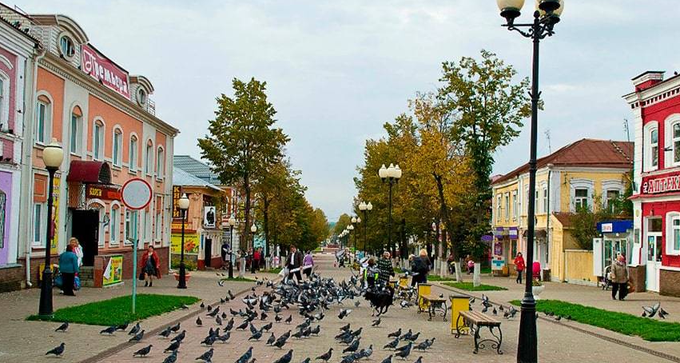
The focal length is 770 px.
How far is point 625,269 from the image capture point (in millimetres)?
25823

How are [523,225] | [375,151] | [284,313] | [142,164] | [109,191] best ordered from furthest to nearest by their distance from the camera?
[375,151]
[523,225]
[142,164]
[109,191]
[284,313]

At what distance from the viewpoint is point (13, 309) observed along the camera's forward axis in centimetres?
1746

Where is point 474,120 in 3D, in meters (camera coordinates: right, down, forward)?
(7.35, -3.35, 41.95)

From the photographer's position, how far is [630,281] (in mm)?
31441

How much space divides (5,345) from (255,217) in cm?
4662

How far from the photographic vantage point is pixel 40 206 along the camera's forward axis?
1014 inches

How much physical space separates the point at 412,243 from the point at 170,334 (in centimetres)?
6221

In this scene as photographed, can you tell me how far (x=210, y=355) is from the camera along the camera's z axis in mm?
10834

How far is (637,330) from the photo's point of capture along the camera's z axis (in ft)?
52.2

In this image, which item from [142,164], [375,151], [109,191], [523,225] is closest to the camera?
[109,191]

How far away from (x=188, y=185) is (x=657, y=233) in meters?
35.5

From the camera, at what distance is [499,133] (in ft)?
137

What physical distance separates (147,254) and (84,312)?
1626 centimetres

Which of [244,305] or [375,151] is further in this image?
[375,151]

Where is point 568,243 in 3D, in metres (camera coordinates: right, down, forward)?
(12.78, 3.46, 42.89)

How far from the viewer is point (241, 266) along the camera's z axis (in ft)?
138

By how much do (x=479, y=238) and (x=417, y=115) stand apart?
29.2 ft

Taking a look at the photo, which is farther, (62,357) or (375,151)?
(375,151)

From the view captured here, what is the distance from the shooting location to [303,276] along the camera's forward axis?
35581 mm

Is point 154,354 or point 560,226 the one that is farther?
point 560,226

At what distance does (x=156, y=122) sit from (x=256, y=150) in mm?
6392

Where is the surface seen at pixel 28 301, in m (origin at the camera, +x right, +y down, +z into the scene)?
(-7.99, 3.06, 19.83)
